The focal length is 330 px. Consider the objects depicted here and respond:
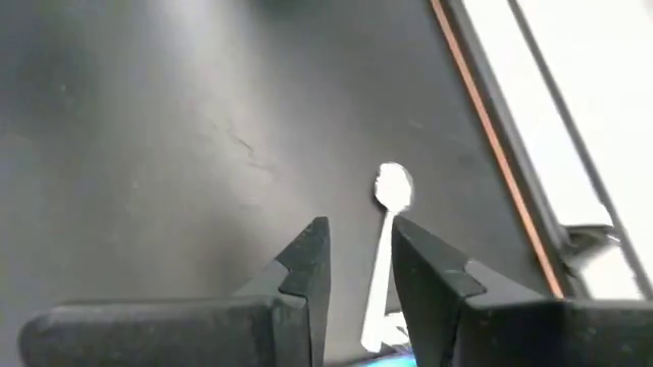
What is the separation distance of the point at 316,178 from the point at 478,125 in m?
0.202

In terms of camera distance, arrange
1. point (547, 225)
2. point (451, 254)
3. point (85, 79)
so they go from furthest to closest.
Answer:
point (547, 225) > point (85, 79) > point (451, 254)

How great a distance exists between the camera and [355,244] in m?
0.315

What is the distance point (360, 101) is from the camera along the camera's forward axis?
34.3 cm

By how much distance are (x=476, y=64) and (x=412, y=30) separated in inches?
3.31

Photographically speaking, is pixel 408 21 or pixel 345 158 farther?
pixel 408 21

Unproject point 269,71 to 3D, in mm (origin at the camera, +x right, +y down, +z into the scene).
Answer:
(-55, -110, 322)

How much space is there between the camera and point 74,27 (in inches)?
11.18

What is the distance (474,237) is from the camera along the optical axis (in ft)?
1.147

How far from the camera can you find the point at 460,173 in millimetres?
359

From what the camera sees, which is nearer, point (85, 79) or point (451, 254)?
point (451, 254)

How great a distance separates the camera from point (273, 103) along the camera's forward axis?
1.044 ft

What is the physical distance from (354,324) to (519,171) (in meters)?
0.251

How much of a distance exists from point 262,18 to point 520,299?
1.130 feet

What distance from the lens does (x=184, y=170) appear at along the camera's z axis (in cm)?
28.7

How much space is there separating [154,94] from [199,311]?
0.306 metres

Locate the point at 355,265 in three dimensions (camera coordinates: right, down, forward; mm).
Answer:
(28, 77, 311)

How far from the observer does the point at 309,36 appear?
1.116 ft

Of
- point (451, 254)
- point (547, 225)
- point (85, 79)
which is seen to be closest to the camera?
point (451, 254)

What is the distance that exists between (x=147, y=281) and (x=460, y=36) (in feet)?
1.346

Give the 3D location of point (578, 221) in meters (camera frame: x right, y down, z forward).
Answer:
(0.299, 0.045, 0.387)

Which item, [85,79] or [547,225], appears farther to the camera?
[547,225]

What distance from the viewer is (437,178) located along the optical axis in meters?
0.350
